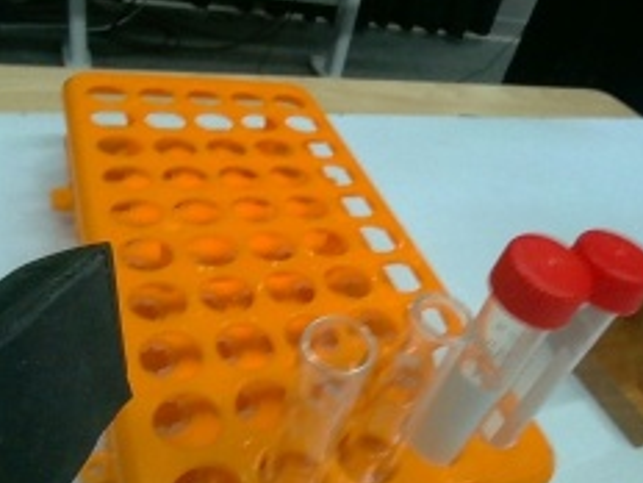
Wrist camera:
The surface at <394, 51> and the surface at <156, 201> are 2.188 meters apart.
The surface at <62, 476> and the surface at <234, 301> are 0.139 meters apart.
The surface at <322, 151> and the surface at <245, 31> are 1.907 meters apart.
